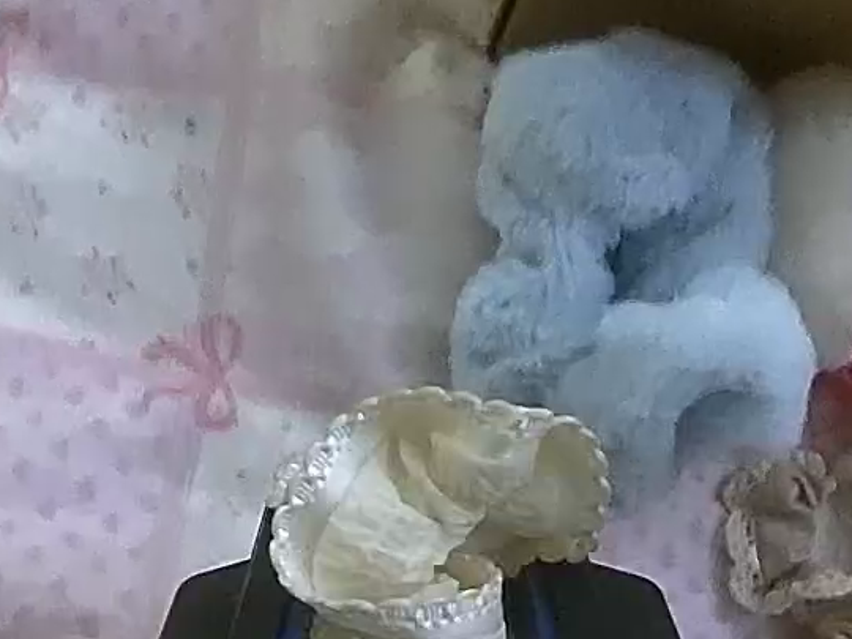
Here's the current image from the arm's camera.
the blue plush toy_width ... 5.9 cm
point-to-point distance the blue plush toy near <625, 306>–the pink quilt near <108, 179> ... 11.1 cm
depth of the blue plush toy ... 16.7 cm
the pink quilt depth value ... 20.1 cm
